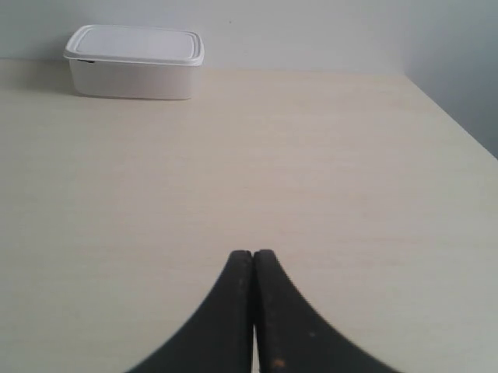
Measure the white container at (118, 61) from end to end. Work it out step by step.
Real span: about 17.2 cm
Endpoints: (68, 59), (200, 65)
Span in pixels = sqrt((200 - 68)^2 + (65 - 59)^2) = 132 px
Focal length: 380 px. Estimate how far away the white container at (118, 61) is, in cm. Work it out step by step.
Depth = focal length * real span / span in pixels = 380 * 17.2 / 132 = 49.5 cm
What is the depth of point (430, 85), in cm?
75.3
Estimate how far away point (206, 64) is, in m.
0.67
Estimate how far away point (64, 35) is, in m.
0.61
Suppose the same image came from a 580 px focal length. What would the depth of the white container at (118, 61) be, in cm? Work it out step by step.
Depth = focal length * real span / span in pixels = 580 * 17.2 / 132 = 75.6 cm
